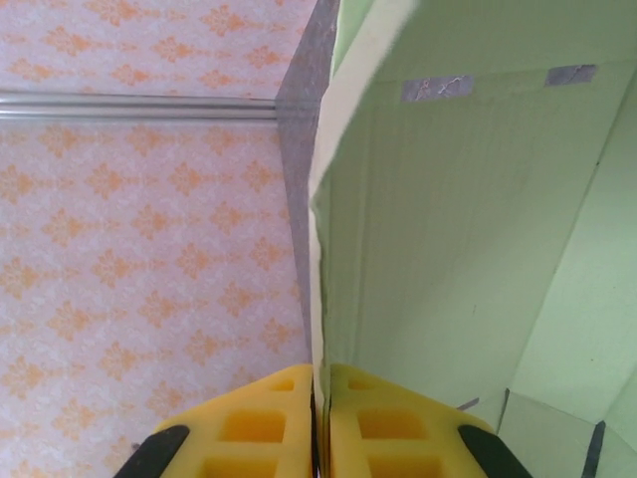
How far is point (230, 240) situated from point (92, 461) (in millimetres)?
383

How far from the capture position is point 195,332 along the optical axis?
2.079 ft

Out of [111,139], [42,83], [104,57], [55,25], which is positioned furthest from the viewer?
[111,139]

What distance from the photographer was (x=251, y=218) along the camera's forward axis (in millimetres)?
691

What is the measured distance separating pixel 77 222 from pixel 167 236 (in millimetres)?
134

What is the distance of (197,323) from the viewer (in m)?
0.637

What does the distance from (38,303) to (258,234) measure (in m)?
0.344

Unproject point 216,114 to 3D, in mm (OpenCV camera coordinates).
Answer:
(-184, -212, 675)

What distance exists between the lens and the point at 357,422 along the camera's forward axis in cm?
6.5

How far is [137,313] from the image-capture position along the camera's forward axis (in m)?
0.610

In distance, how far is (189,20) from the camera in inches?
18.58

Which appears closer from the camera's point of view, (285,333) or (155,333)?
(155,333)

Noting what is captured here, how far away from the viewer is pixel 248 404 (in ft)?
0.230

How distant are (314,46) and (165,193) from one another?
0.350 metres

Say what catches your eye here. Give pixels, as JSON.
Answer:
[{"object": "thin panel", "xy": [429, 200]}]

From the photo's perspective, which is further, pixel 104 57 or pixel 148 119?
pixel 148 119

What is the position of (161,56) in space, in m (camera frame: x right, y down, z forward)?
(-0.223, -0.249, 0.536)

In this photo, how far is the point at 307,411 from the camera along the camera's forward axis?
6.7cm
